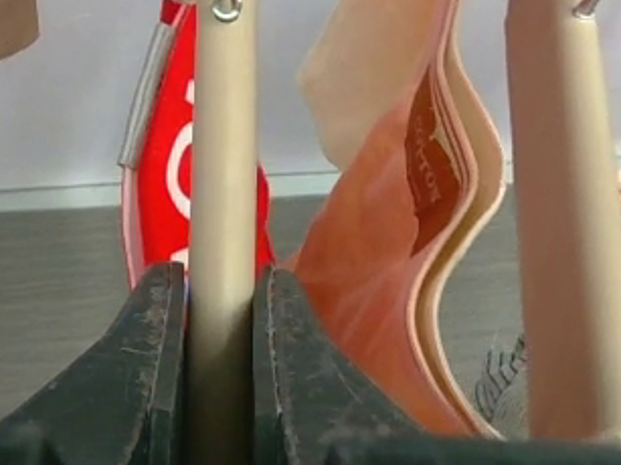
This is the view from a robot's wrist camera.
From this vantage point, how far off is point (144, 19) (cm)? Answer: 56.3 cm
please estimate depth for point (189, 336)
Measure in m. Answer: 0.108 m
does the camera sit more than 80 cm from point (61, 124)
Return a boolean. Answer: false
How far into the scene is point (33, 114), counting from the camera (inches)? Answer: 24.5 in
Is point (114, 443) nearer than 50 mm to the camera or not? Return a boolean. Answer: false
